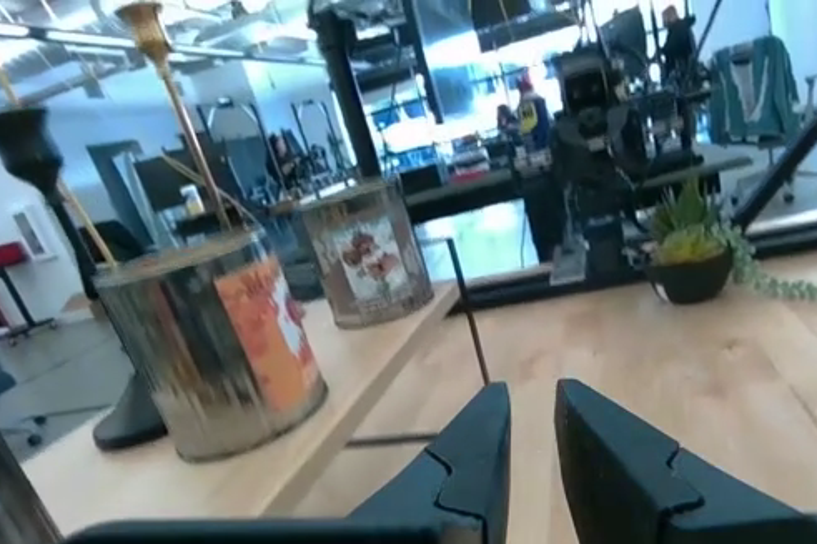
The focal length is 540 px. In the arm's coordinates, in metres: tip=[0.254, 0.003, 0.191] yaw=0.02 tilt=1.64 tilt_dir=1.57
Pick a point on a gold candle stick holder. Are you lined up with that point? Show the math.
Gold candle stick holder: at (150, 40)
Going straight down, the gripper lands: below the image
Offset right in the image: about -0.197 m
Offset up in the image: about 0.302 m
Image right, in the arm's axes = (cos(yaw), sin(yaw)) = (cos(0.02), sin(0.02)) = (1.000, 0.020)
Image up, in the arm's axes = (-sin(yaw), cos(yaw)) = (-0.020, 1.000)
Move = offset right * image right + offset up * image up = -0.197 * (1.000, 0.020) + 0.302 * (-0.020, 1.000) = (-0.203, 0.298) m
Target = tip + move = (0.254, 0.003) + (-0.203, 0.298) = (0.051, 0.301) m
Length of the move = sqrt((-0.203)^2 + 0.298^2) = 0.361 m
Lined up (within 0.02 m)? 0.361 >= 0.02, so no
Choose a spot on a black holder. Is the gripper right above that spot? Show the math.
Black holder: at (14, 132)
Going straight down, the gripper lands: below the image
Offset right in the image: about -0.201 m
Offset up in the image: about 0.156 m
Image right, in the arm's axes = (cos(yaw), sin(yaw)) = (cos(0.02), sin(0.02)) = (1.000, 0.020)
Image up, in the arm's axes = (-sin(yaw), cos(yaw)) = (-0.020, 1.000)
Move = offset right * image right + offset up * image up = -0.201 * (1.000, 0.020) + 0.156 * (-0.020, 1.000) = (-0.204, 0.152) m
Target = tip + move = (0.254, 0.003) + (-0.204, 0.152) = (0.050, 0.155) m
Length of the move = sqrt((-0.204)^2 + 0.152^2) = 0.254 m
Lined up (within 0.02 m)? 0.254 >= 0.02, so no
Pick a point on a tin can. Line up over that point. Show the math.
Tin can: at (202, 308)
Going straight down, the gripper lands: below the image
Offset right in the image: about -0.120 m
Offset up in the image: about 0.108 m
Image right, in the arm's axes = (cos(yaw), sin(yaw)) = (cos(0.02), sin(0.02)) = (1.000, 0.020)
Image up, in the arm's axes = (-sin(yaw), cos(yaw)) = (-0.020, 1.000)
Move = offset right * image right + offset up * image up = -0.120 * (1.000, 0.020) + 0.108 * (-0.020, 1.000) = (-0.122, 0.106) m
Target = tip + move = (0.254, 0.003) + (-0.122, 0.106) = (0.132, 0.109) m
Length of the move = sqrt((-0.122)^2 + 0.106^2) = 0.162 m
Lined up before the move (within 0.02 m)? 0.162 >= 0.02, so no
